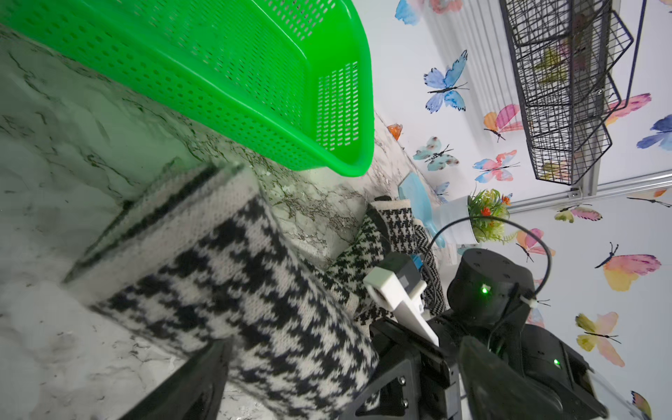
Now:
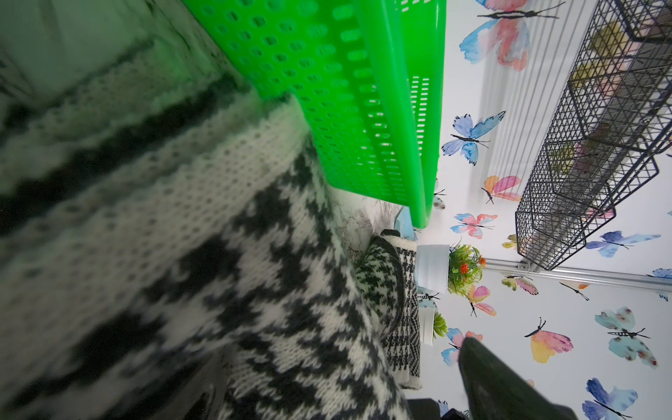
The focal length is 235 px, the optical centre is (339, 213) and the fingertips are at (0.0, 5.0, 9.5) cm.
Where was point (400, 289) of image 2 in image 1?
[387, 249]
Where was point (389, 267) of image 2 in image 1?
[374, 236]
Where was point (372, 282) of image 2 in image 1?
[357, 252]
